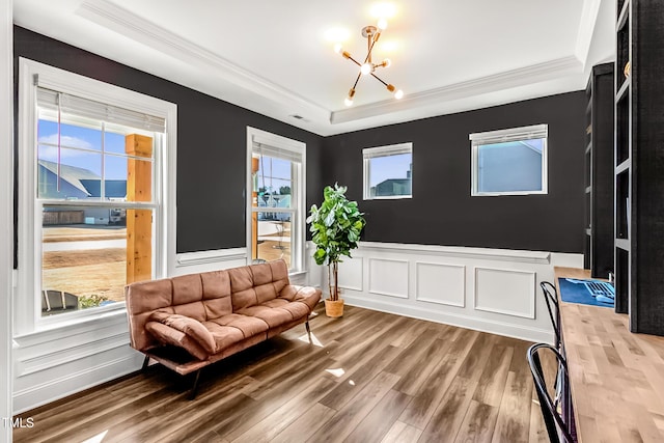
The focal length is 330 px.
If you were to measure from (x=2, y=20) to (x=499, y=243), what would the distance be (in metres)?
4.17

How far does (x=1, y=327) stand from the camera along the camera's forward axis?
1042 millimetres

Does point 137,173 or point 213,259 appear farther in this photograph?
point 213,259

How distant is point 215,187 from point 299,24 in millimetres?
1864

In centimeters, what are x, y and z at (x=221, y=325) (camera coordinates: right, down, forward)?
(-96, 90, 282)

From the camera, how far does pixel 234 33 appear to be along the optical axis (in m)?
2.58

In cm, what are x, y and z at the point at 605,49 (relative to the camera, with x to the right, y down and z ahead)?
(212, -134, 253)

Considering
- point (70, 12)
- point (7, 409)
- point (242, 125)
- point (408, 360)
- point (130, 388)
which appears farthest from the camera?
point (242, 125)

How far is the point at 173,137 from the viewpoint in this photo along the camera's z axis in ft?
10.3

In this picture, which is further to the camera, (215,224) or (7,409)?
(215,224)

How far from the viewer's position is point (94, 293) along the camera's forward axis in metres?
2.71

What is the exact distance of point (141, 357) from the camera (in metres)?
2.85

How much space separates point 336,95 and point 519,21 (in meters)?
2.03

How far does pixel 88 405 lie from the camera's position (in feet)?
7.54

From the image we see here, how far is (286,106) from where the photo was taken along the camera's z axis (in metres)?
3.86

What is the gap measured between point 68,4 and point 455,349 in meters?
4.13

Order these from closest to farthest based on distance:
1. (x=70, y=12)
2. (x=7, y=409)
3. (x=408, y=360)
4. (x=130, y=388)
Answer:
1. (x=7, y=409)
2. (x=70, y=12)
3. (x=130, y=388)
4. (x=408, y=360)

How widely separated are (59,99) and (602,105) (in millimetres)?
4321

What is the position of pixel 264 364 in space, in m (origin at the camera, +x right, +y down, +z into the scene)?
(-0.61, 1.28, 2.92)

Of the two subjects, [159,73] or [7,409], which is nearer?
[7,409]

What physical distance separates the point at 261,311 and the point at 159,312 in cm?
89

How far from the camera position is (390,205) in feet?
15.1

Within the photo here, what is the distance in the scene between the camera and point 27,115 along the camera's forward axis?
7.36 feet
